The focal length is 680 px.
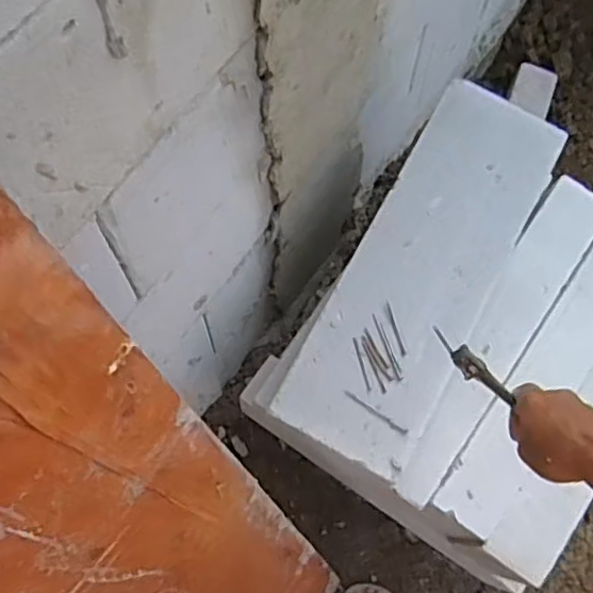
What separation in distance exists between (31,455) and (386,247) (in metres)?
0.678

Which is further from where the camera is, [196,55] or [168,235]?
[168,235]

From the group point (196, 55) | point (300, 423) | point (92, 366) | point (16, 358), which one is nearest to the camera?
point (16, 358)

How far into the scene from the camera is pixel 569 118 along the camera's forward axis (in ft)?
6.027

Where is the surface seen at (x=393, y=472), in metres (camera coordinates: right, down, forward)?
(0.130, 0.236, 0.893)

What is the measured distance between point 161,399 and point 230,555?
0.347 meters

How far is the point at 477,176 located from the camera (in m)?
1.039

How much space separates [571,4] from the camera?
1.921m

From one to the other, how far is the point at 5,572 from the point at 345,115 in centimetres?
84.3

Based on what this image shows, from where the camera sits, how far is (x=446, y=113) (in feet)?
3.448

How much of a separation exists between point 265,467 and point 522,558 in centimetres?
55.9

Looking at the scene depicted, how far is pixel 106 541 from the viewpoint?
509 mm

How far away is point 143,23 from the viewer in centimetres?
52.1

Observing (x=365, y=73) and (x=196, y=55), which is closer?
(x=196, y=55)

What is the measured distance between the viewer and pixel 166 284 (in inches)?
32.98

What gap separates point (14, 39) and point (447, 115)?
2.464ft

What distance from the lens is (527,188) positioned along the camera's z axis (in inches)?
42.46

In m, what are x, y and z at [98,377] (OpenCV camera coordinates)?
(-0.125, 0.051, 0.426)

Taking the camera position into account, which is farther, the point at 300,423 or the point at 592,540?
the point at 592,540

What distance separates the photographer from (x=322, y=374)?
92.8 cm

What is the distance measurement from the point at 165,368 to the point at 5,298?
0.677m

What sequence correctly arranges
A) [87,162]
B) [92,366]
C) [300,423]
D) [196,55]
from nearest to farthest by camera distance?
[92,366]
[87,162]
[196,55]
[300,423]

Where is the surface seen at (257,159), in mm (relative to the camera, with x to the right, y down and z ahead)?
(-49, -172, 871)
